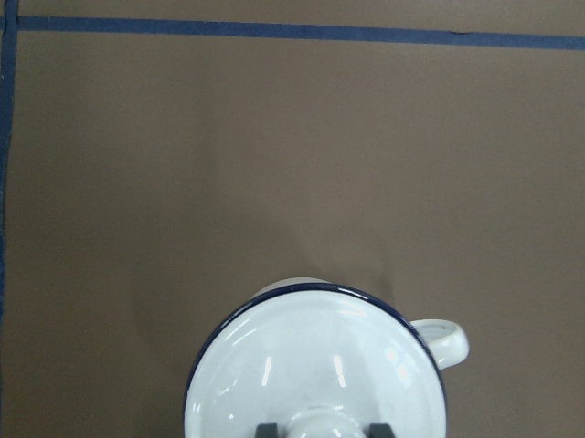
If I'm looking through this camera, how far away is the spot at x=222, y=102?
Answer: 282 mm
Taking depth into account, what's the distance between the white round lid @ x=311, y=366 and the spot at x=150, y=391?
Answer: 155 mm
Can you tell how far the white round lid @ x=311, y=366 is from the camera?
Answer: 170 mm
